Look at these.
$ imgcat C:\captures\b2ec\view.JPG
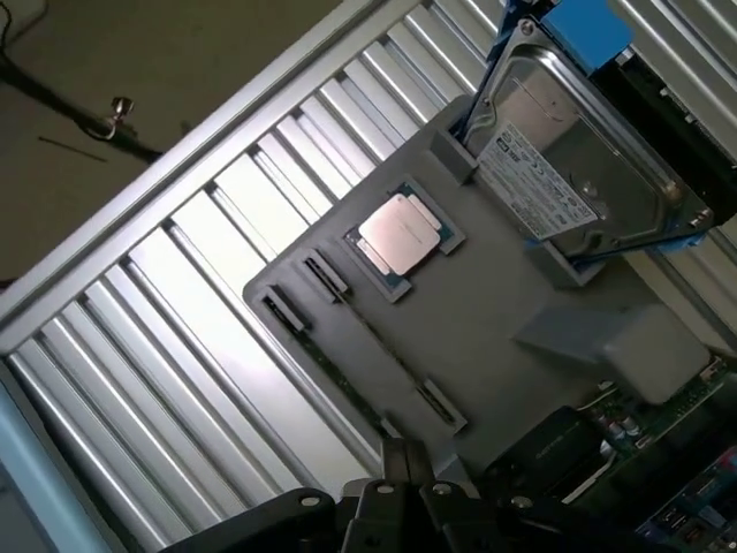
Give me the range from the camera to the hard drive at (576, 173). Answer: 19.4 cm
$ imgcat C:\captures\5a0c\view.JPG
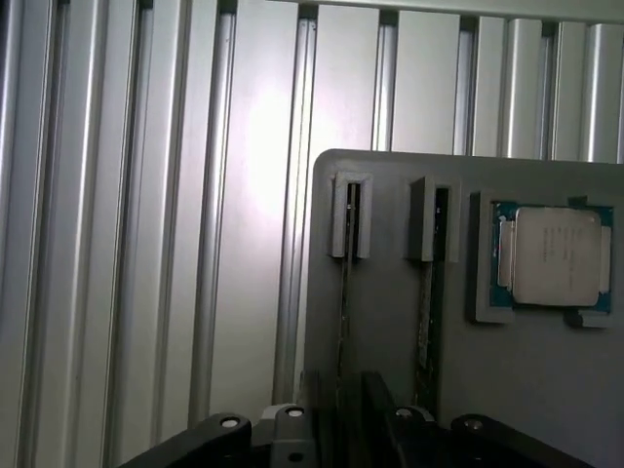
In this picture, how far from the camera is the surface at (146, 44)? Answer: 18.8 cm
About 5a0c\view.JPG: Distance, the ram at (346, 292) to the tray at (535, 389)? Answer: 10.0 cm
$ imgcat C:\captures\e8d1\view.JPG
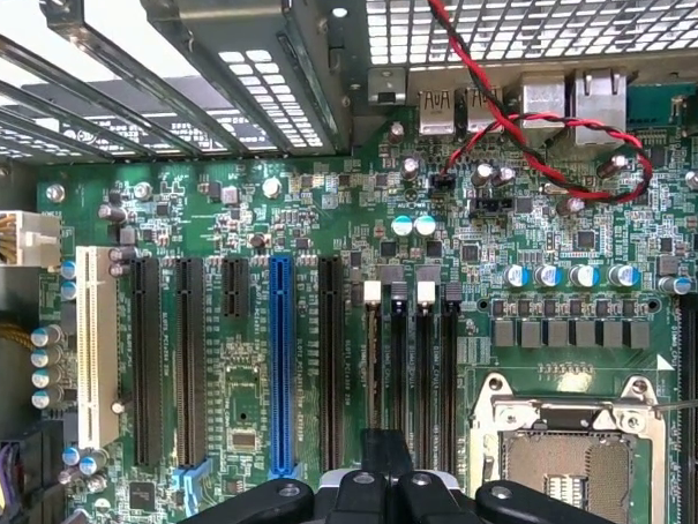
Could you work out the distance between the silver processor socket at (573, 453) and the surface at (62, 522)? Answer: 22.2 cm
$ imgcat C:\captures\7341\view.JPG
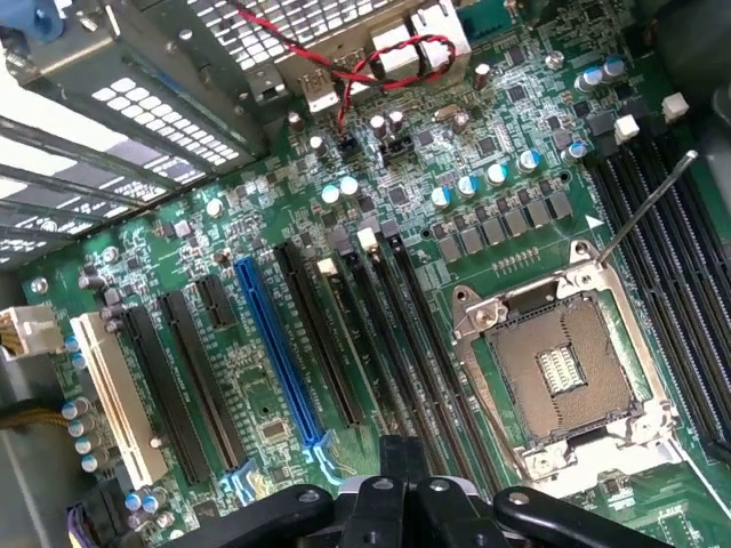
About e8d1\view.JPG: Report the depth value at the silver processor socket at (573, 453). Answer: 18.2 cm
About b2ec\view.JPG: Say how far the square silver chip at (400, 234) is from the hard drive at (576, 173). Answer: 12.0 cm
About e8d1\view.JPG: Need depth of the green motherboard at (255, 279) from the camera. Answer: 19.7 cm
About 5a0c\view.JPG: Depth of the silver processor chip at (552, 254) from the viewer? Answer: 16.4 cm
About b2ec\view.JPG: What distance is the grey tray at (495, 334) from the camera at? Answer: 29.9 cm
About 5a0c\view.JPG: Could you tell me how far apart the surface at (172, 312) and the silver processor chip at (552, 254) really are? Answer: 17.4 cm
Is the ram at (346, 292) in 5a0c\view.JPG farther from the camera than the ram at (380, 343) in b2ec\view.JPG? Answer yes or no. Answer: no
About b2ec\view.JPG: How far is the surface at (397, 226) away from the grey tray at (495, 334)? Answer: 9.6 cm
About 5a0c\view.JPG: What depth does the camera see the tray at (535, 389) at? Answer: 17.6 cm
